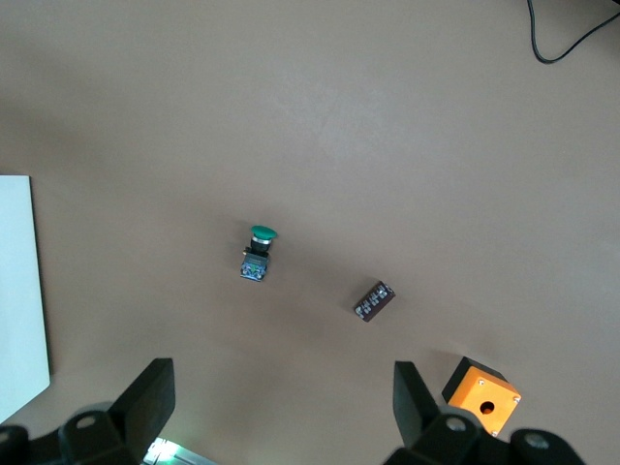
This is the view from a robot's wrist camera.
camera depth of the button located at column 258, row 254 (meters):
0.557
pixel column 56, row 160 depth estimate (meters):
0.573
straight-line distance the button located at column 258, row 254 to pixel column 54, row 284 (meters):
0.350
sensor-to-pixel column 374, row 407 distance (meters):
0.620
